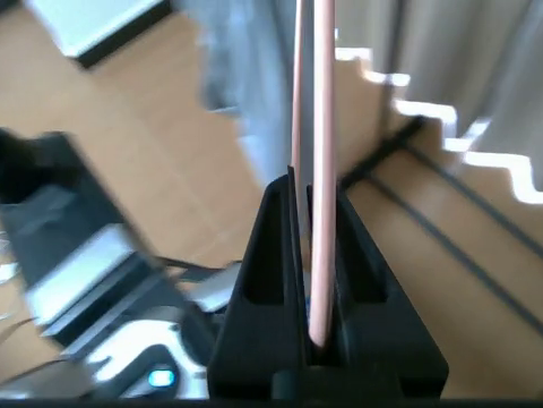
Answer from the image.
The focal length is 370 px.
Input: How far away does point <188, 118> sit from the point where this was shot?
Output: 52.6 inches
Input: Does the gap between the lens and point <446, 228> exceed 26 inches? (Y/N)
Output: Y
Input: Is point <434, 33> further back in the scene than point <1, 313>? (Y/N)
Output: N
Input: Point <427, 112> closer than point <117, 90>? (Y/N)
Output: Y
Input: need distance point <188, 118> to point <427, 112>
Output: 32.0 inches
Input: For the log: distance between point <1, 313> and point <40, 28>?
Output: 53.2 inches
